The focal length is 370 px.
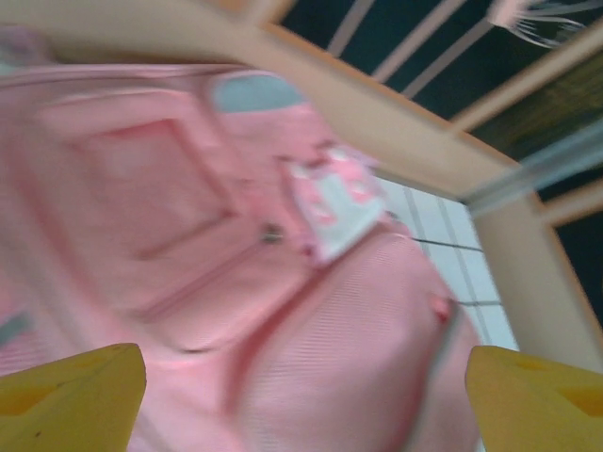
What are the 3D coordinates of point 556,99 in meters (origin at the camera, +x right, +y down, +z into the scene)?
(0.362, -0.182, 0.520)

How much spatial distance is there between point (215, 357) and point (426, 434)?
0.162m

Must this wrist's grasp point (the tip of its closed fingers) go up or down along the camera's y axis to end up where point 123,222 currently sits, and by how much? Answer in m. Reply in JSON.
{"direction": "up", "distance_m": 0.037}

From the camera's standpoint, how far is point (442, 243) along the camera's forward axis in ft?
2.000

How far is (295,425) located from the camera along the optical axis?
0.208 meters

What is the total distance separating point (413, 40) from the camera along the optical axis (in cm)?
38.7

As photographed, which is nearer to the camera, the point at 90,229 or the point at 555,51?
the point at 90,229

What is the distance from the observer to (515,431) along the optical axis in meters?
0.075

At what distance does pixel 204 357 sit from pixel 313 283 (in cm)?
8.6

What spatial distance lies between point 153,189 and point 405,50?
0.321 metres

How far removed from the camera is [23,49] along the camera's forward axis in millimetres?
286

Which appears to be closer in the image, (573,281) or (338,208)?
(338,208)

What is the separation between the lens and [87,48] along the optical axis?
312mm

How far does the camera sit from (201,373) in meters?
0.188

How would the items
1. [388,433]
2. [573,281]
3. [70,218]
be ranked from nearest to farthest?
1. [70,218]
2. [388,433]
3. [573,281]

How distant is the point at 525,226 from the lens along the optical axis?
2.309 ft

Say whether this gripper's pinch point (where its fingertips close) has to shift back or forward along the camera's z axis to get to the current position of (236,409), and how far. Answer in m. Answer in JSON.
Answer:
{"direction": "forward", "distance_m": 0.097}

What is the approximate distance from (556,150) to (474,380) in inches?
28.09

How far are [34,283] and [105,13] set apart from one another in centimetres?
23.7

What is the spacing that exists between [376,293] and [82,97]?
0.761 feet

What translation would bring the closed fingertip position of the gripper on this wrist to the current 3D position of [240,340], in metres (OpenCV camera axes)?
(-0.034, 0.027, 0.109)

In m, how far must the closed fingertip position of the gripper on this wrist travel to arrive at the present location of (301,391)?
0.139

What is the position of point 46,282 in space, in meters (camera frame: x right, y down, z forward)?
(-0.117, 0.025, 0.170)

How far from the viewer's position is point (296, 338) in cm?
22.6

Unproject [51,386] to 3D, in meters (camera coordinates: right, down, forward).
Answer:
(-0.047, 0.030, 0.070)

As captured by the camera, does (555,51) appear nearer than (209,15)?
No

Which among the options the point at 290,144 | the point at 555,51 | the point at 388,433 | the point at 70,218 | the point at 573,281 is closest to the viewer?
the point at 70,218
